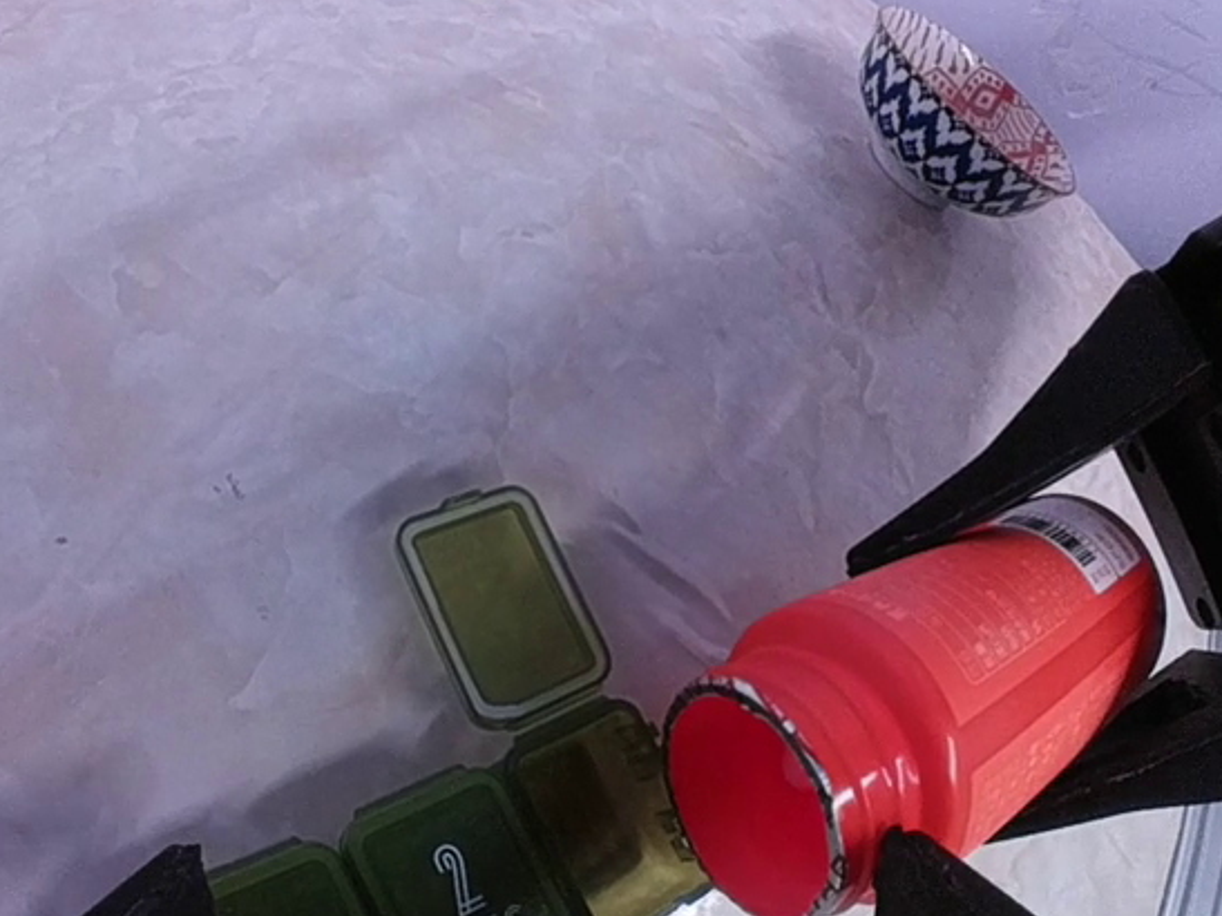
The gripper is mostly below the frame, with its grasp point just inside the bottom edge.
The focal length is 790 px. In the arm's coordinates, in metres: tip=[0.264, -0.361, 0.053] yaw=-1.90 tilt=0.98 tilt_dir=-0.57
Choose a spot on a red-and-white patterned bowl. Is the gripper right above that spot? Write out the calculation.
Red-and-white patterned bowl: at (961, 141)
Where the gripper would land: (496, 891)
Gap right in the picture ≈ 0.173 m
Gap up in the picture ≈ 0.239 m
Picture right, in the arm's axes = (cos(yaw), sin(yaw)) = (cos(-1.90), sin(-1.90)) = (-0.323, -0.946)
Picture up, in the arm's axes = (-sin(yaw), cos(yaw)) = (0.946, -0.323)
Move = gap right × picture right + gap up × picture up = 0.173 × (-0.323, -0.946) + 0.239 × (0.946, -0.323) = (0.170, -0.241) m
Target = tip + move = (0.264, -0.361) + (0.170, -0.241) = (0.434, -0.602) m
Length of the move = √(0.170² + (-0.241)²) = 0.295 m
Lined up (within 0.02 m)? 0.295 ≥ 0.02, so no
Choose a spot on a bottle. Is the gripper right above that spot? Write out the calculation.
Bottle: at (917, 695)
Where the gripper would land: (496, 891)
Gap right in the picture ≈ 0.043 m
Gap up in the picture ≈ 0.022 m
Picture right, in the arm's axes = (cos(yaw), sin(yaw)) = (cos(-1.90), sin(-1.90)) = (-0.323, -0.946)
Picture up, in the arm's axes = (-sin(yaw), cos(yaw)) = (0.946, -0.323)
Move = gap right × picture right + gap up × picture up = 0.043 × (-0.323, -0.946) + 0.022 × (0.946, -0.323) = (0.007, -0.048) m
Target = tip + move = (0.264, -0.361) + (0.007, -0.048) = (0.271, -0.409) m
Length of the move = √(0.007² + (-0.048)²) = 0.049 m
Lined up (within 0.02 m)? 0.049 ≥ 0.02, so no
